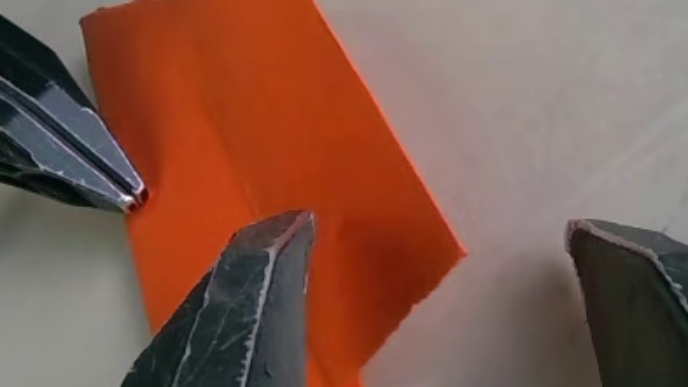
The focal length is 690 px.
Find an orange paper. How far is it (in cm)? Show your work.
Location: (245, 118)
Opposite edges: (137, 264), (383, 118)
Size in pixels = √((383 - 137)² + (264 - 118)²) = 286 px
Physical size ≈ 6.1 cm
Depth = focal length · physical size / size in pixels = 690 · 6.1 / 286 = 14.7 cm
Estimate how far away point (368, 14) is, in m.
0.159
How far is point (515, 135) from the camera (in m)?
0.127
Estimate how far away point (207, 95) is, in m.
0.160
